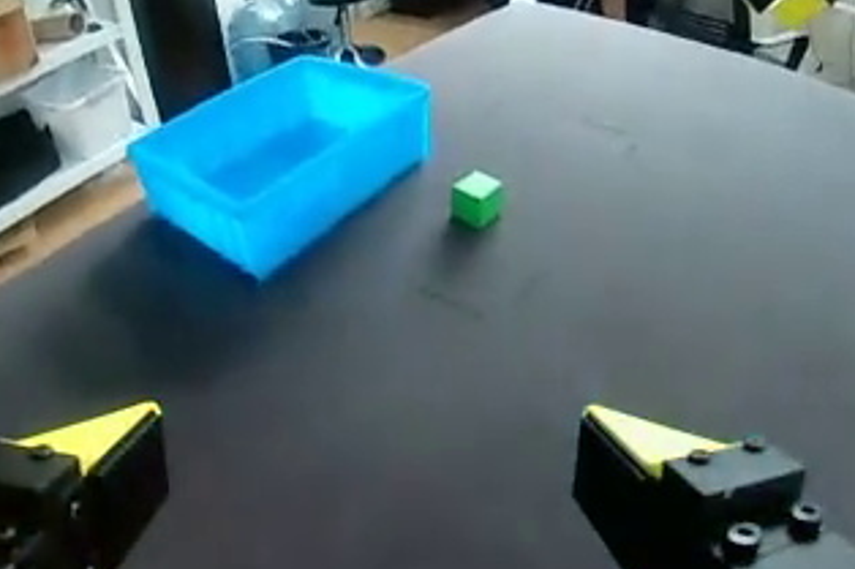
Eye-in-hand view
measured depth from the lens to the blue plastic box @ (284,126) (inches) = 23.3
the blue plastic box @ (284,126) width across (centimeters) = 24.3
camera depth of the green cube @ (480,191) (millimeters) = 441
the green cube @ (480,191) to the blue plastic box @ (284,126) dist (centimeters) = 24.2
